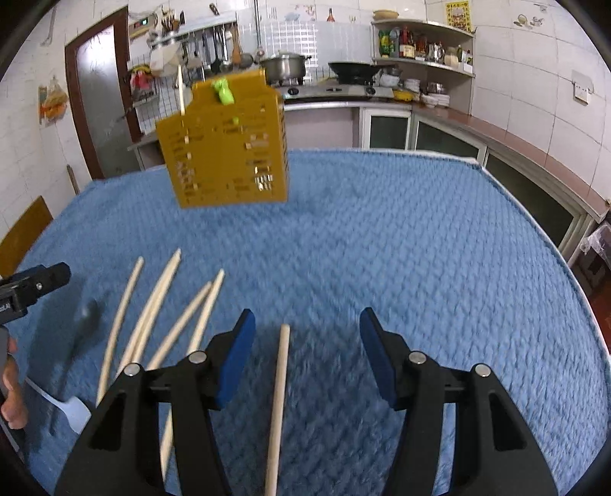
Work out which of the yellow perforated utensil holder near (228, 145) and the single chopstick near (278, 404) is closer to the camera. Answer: Looks like the single chopstick.
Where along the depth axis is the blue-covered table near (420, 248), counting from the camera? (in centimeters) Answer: It's about 21.3 cm away.
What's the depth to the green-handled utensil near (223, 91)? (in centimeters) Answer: 23.7 cm, roughly.
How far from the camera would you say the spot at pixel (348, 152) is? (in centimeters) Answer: 40.7 cm, roughly.
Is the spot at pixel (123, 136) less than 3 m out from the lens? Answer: yes
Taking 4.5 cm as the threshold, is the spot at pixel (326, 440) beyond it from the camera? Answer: yes
